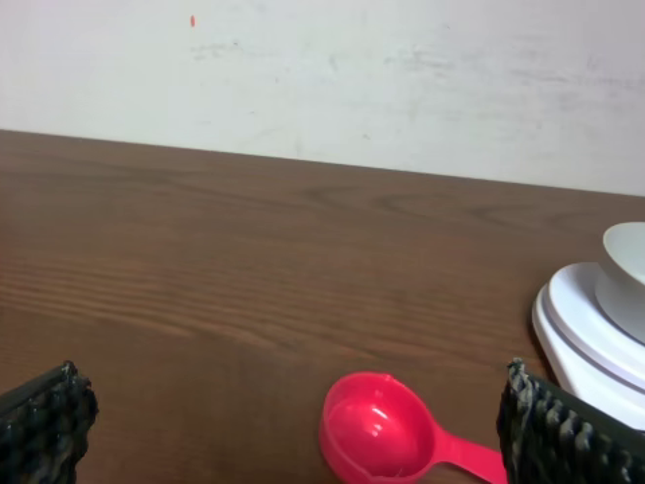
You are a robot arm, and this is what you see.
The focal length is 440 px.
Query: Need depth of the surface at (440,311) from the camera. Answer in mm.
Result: 366
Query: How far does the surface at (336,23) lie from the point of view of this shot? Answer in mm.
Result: 502
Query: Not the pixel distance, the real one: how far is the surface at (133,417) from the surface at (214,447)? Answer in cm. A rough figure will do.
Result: 5
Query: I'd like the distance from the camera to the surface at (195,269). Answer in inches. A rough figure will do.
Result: 15
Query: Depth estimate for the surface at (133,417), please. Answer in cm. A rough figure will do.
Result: 25
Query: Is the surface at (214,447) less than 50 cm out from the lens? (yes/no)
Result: yes
